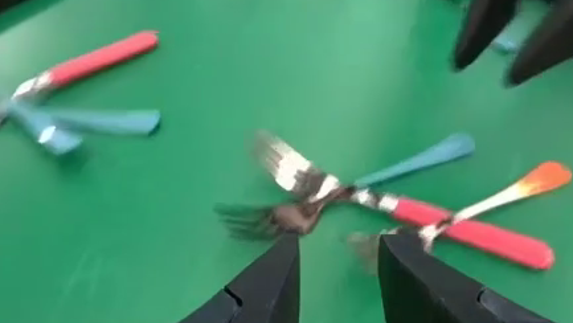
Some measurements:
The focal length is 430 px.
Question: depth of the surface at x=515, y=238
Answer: Maybe 0.250 meters.

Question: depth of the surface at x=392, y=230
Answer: Maybe 0.253 meters.

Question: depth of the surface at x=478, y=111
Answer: Maybe 0.352 meters.

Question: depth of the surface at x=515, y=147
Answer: Maybe 0.324 meters.

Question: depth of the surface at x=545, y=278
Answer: Maybe 0.240 meters.

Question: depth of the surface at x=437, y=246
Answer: Maybe 0.249 meters.

